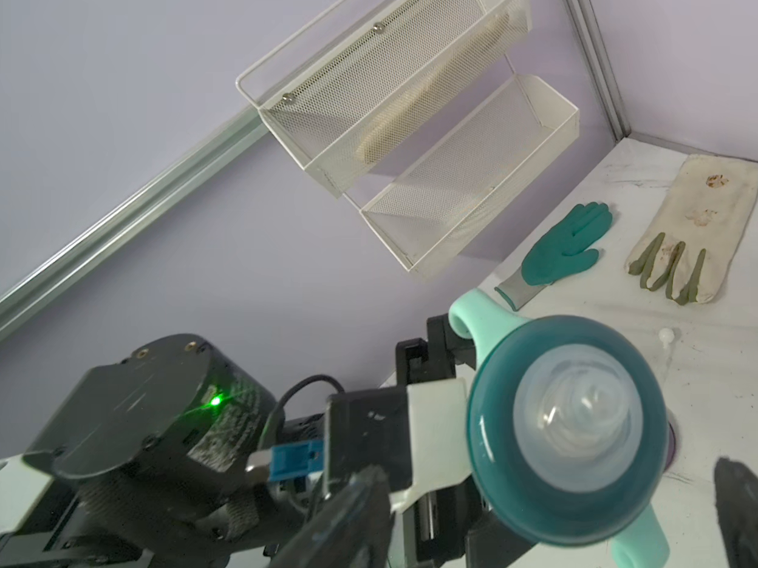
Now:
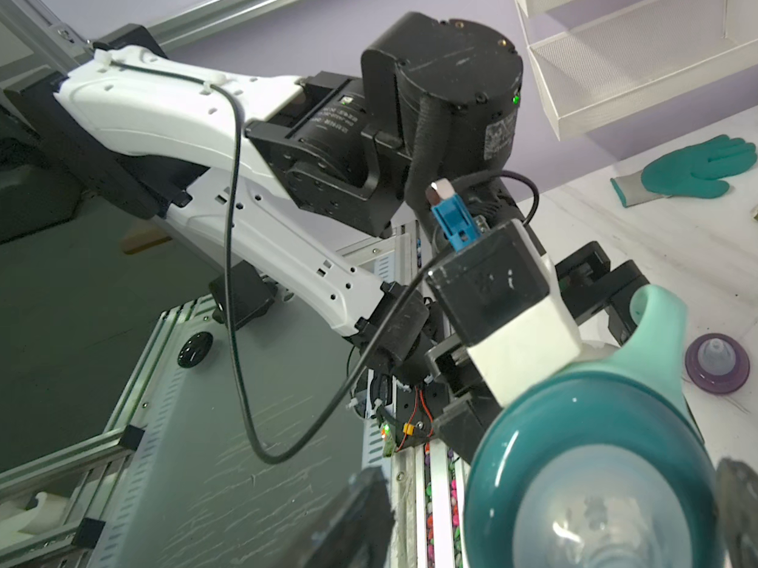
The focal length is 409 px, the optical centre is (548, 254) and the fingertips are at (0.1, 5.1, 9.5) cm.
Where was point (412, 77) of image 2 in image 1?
[67, 467]
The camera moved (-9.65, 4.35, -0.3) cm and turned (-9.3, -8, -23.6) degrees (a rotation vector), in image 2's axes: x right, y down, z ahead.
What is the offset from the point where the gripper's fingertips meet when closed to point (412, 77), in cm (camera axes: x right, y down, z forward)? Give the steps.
Same point in image 1: (67, 467)
Lens distortion: small
Without the rotation = (67, 467) rotated by (9.3, 8, 23.6) degrees = (171, 207)
Parallax in x = 171 - 412 = -241 px
Pixels from centre = 171 - 548 = -377 px
Depth = (focal length × move right - pixels from centre × move ahead) / parallax = (409 × (-9.65) - (-377) × (-0.3)) / (-241) = (-3946.85 - 113.1) / (-241) = -4059.95 / (-241) = 16.8 cm
Right of the camera ≈ -5.6 cm
Down from the camera ≈ -6.8 cm
Offset = (right, down, depth) - fingertips = (-5.6, -6.8, 16.8) - (0.1, 5.1, 9.5) = (-5.7, -11.9, 7.3) cm
If I closed now, would that point be between the fingertips? no
